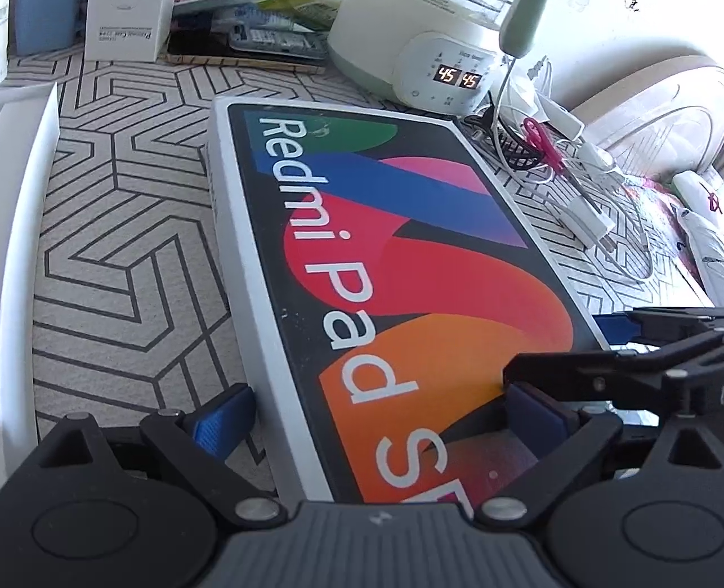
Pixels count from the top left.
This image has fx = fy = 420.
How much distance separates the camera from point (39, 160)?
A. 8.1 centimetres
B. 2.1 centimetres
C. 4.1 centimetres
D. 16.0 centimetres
D
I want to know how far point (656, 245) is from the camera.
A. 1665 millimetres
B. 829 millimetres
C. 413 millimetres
C
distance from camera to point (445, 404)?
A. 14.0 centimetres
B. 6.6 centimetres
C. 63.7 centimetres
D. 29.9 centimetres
A
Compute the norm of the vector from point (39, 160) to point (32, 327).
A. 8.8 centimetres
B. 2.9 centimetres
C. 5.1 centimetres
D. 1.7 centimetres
A
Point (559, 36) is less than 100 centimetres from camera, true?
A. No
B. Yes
B
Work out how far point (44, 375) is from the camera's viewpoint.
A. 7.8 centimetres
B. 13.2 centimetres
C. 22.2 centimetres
B
